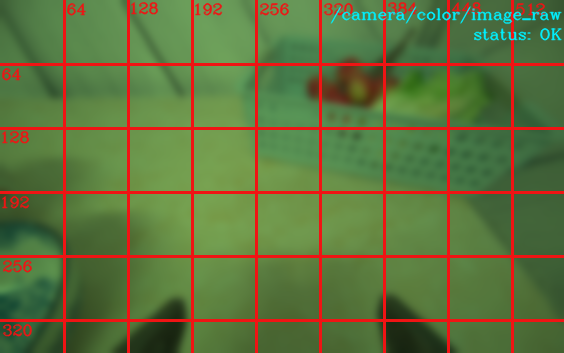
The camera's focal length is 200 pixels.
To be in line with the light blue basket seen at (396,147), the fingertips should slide 4.5 inches to the right.
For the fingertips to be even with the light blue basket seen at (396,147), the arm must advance 5.0 inches.
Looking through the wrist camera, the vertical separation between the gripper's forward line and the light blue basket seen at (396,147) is 1.2 inches up.
